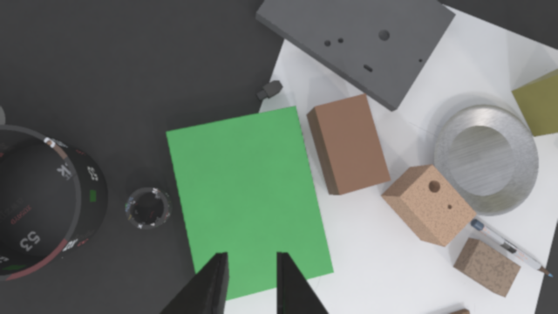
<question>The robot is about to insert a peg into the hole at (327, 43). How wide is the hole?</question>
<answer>about 0.008 meters</answer>
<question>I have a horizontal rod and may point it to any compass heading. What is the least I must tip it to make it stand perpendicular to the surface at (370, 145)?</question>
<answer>about 90 deg</answer>
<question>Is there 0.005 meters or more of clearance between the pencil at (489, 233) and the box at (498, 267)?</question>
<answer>yes</answer>
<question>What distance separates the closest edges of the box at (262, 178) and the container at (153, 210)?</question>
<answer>about 0.012 meters</answer>
